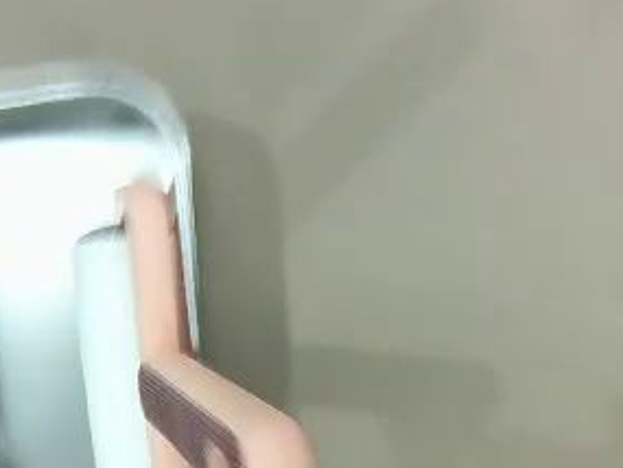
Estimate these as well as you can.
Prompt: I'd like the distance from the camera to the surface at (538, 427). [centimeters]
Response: 31.6

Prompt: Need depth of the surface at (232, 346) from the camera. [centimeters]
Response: 31.6

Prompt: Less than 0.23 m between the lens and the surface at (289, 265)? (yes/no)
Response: no

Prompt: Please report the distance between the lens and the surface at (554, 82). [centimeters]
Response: 30.8

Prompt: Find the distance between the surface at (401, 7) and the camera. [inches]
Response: 12.1

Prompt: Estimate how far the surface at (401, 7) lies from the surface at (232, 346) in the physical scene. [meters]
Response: 0.152

